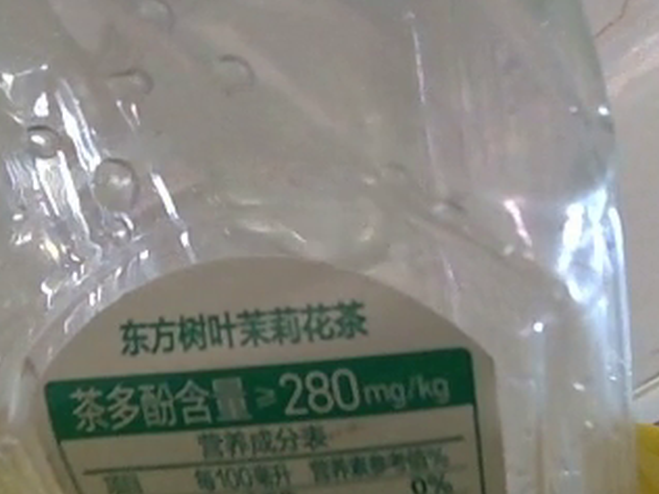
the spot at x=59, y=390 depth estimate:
5.9 cm.
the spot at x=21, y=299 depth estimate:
12.1 cm.
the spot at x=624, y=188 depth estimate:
17.1 cm.
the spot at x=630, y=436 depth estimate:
8.5 cm.
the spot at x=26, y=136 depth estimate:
12.1 cm.
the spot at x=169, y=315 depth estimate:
5.6 cm.
